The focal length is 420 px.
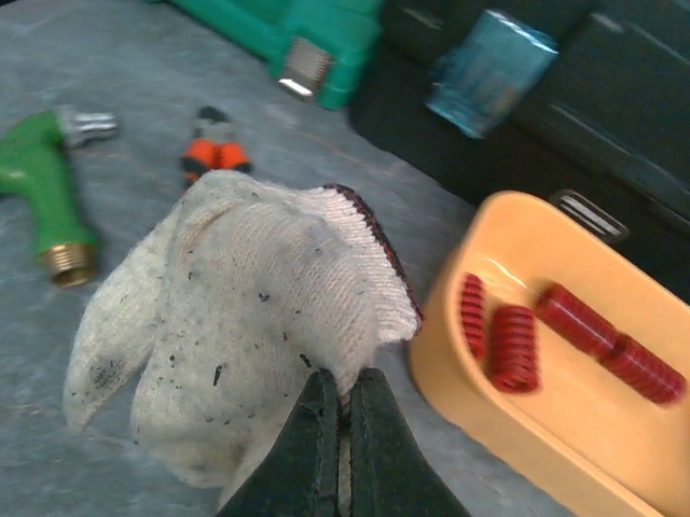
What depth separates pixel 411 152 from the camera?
1.153 feet

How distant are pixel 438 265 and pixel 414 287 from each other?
0.032 m

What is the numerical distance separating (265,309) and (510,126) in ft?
0.862

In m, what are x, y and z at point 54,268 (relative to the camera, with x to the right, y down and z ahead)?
(-0.144, 0.003, 0.201)

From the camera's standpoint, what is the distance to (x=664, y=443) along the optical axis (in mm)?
304

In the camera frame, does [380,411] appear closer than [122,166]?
Yes

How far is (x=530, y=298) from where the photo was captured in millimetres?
328

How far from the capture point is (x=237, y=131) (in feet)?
1.028

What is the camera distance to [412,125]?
329 mm

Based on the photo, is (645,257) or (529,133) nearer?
(529,133)

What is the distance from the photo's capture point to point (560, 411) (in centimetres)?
28.8

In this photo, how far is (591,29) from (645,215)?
15.0cm

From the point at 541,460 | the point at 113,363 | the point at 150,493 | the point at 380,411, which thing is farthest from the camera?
the point at 541,460

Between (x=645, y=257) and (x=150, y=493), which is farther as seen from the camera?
(x=645, y=257)

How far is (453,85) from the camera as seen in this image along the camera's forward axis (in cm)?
28.6

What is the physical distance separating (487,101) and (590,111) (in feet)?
0.219

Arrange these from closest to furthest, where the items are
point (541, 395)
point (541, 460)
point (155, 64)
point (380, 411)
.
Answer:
1. point (380, 411)
2. point (541, 460)
3. point (541, 395)
4. point (155, 64)

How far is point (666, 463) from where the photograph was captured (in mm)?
295

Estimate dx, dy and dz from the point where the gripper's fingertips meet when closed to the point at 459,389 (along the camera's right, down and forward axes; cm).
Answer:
(5.5, 3.1, 12.0)

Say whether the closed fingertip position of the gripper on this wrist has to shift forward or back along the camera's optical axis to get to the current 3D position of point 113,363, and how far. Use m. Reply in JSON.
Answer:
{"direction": "forward", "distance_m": 0.029}

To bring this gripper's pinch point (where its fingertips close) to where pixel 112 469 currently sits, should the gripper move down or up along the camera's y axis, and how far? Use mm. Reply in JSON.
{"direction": "down", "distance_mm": 56}

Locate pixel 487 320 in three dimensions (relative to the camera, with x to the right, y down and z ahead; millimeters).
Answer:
(98, 41, 302)

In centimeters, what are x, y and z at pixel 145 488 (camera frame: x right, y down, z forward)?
(-9.0, 9.8, 18.0)

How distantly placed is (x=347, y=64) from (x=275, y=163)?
0.097 meters

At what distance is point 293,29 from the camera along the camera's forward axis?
1.046 feet

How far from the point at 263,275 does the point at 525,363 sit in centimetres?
21.7

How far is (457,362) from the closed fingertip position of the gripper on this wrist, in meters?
0.122
